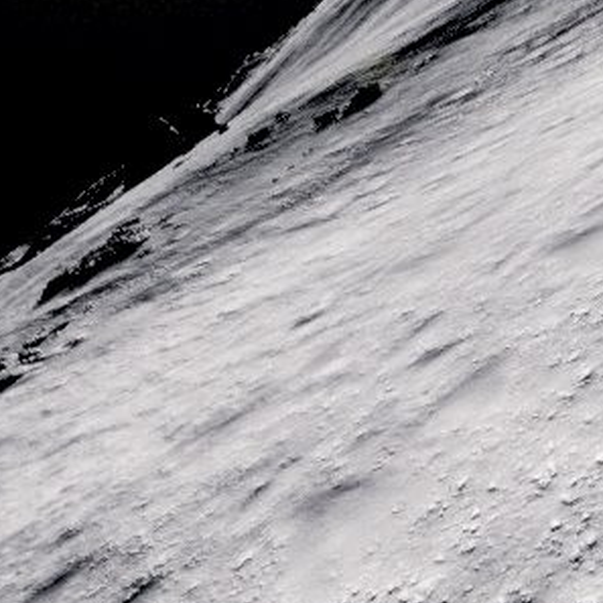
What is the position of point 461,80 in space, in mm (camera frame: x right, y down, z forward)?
(7451, -10384, 28580)

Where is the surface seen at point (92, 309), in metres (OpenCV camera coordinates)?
(-7.52, -0.01, 27.12)

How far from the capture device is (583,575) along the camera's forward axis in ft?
12.4

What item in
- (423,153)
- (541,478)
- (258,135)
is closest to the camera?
(541,478)

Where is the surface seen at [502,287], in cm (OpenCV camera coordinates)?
(254, -18, 801)

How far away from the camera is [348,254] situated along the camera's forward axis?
15.5 m

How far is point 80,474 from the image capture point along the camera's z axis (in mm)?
12736

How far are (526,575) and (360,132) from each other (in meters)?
28.7

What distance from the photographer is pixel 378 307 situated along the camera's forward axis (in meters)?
10.8

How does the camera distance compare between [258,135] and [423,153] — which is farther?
[258,135]

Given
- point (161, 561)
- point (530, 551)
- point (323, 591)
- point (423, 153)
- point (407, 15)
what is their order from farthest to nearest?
point (407, 15) → point (423, 153) → point (161, 561) → point (323, 591) → point (530, 551)

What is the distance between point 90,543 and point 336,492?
14.7 ft

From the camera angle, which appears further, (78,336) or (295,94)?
(295,94)

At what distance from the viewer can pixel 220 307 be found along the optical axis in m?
18.2

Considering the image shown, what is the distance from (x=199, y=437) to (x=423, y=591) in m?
6.41

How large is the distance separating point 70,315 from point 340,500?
2360 centimetres

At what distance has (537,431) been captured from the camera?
5.12 meters

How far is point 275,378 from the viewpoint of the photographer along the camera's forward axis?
35.7 feet

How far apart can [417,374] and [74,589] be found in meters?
4.60

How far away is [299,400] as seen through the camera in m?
9.33

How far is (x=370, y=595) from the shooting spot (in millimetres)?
5008

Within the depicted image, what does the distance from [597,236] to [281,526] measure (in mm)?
4677

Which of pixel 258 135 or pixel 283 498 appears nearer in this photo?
pixel 283 498
